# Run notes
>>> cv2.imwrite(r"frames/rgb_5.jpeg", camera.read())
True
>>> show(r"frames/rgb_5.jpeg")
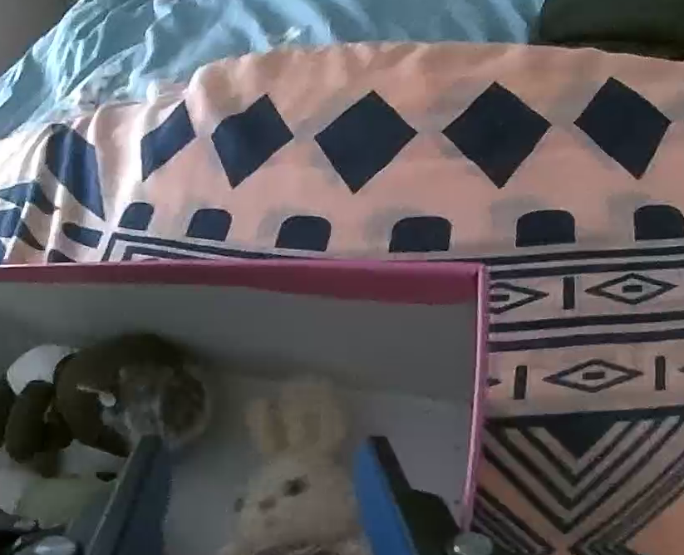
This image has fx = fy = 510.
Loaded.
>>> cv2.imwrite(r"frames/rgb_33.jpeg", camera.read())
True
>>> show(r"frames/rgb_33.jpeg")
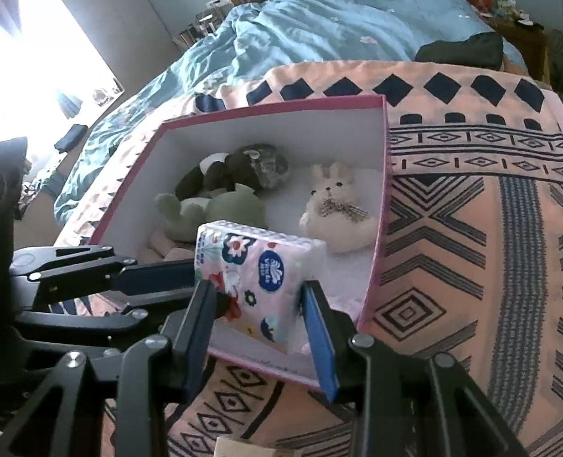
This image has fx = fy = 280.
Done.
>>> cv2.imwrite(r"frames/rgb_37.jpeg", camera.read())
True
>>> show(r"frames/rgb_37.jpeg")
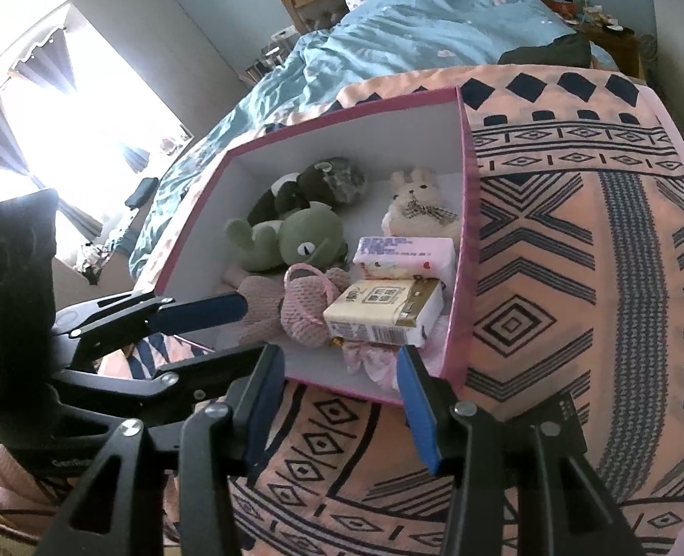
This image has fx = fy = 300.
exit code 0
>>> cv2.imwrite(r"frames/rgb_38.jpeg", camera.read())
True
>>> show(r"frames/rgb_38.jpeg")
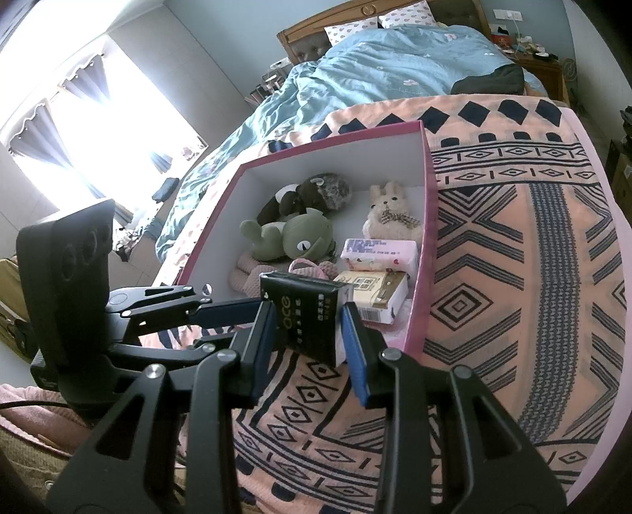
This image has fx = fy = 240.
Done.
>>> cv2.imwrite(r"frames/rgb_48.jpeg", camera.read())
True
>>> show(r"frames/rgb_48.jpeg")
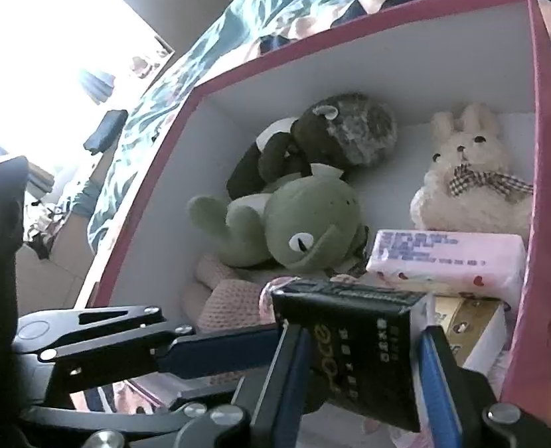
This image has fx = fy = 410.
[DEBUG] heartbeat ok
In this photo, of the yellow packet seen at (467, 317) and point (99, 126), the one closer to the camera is the yellow packet seen at (467, 317).
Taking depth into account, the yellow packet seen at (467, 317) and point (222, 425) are 12.5 centimeters apart.
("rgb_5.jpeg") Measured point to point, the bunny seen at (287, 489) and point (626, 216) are 21.5 centimeters apart.
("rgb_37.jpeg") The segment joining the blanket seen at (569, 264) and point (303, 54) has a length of 165.1 centimeters.
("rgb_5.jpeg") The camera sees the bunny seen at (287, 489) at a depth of 18.5 centimeters.
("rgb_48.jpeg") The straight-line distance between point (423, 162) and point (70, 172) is 245.7 centimeters.
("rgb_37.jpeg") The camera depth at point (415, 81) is 40.1 centimeters.
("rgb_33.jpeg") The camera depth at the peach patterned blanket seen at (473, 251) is 22.8 centimeters.
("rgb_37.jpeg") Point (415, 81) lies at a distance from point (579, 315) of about 42.1 centimeters.
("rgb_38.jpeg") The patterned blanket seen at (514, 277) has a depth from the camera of 18.1 centimeters.
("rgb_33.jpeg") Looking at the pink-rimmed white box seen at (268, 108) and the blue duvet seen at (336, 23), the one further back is the blue duvet.
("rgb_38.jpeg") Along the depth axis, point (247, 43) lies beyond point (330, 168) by 153.5 centimeters.
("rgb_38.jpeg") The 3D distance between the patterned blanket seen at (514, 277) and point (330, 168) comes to 27.1 centimeters.
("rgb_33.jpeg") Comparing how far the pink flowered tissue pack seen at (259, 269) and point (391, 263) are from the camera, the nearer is the pink flowered tissue pack seen at (259, 269).
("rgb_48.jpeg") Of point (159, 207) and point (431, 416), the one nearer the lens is point (431, 416).
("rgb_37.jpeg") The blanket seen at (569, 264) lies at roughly 19.5 centimeters from the camera.
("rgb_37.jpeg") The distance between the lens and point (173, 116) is 196.3 centimeters.
